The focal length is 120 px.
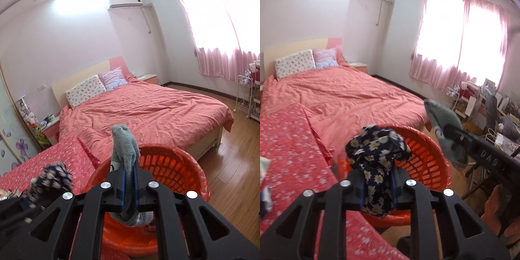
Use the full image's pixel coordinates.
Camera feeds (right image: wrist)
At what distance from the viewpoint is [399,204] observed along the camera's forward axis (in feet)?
0.210

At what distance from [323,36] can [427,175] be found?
2424mm

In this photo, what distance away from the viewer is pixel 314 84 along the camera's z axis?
3.568ft

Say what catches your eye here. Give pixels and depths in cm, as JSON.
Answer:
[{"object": "dark daisy-print cloth", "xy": [378, 152], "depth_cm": 9.6}, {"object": "red floral cover", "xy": [285, 144], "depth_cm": 21.5}, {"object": "orange basket", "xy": [432, 160], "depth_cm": 34.1}]

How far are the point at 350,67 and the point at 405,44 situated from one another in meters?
1.323

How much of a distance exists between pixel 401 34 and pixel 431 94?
4.851ft

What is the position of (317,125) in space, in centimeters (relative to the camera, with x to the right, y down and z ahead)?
(-40.3, -2.7, 60.7)

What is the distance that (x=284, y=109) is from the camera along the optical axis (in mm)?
310

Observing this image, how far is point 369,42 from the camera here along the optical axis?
2235 millimetres

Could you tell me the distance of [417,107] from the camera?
1034mm

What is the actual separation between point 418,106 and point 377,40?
7.657 ft

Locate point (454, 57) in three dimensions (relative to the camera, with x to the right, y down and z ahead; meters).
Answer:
(1.114, -1.211, 1.589)

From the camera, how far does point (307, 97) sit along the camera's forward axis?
2.843 feet

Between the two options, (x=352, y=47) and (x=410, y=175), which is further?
(x=352, y=47)

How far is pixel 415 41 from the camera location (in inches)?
77.68

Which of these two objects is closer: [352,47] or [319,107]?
[319,107]

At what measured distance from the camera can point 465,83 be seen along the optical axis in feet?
4.573

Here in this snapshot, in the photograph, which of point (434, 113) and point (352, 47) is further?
point (352, 47)
